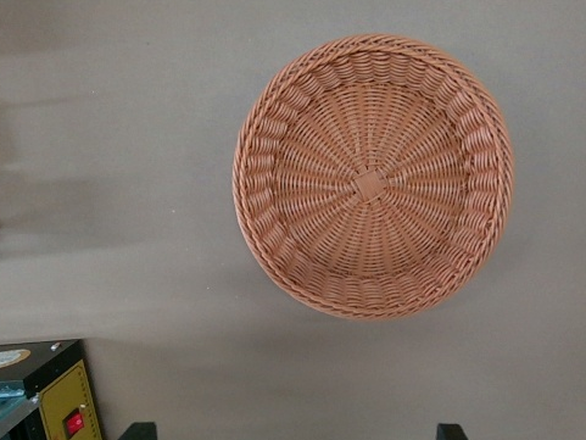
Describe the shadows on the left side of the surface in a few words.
Soft and blurry
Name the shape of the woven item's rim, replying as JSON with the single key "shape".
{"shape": "round"}
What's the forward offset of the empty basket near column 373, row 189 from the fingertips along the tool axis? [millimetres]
394 mm.
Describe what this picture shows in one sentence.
An empty round woven basket sits on a plain grey surface, with part of a black and yellow device with a red switch at the lower left.
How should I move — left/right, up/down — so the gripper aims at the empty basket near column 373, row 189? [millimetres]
Right: 57 mm / up: 90 mm.
